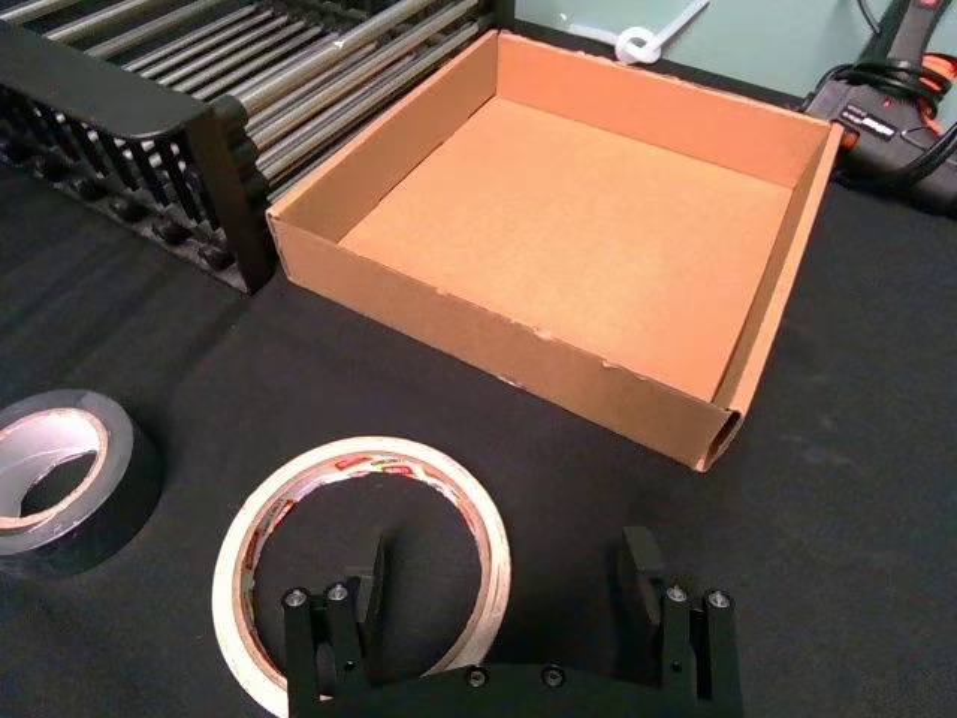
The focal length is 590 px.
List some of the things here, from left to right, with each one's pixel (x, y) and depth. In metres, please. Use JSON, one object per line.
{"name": "gray duct tape roll", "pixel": [120, 491], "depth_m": 0.184}
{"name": "black metal roller rack", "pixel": [178, 121], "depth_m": 0.198}
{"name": "beige masking tape roll", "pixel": [241, 648], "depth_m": 0.167}
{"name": "brown cardboard box", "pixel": [619, 247], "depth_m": 0.288}
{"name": "white plastic hook", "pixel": [631, 45], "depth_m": 0.400}
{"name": "black power tool", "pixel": [887, 100], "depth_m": 0.298}

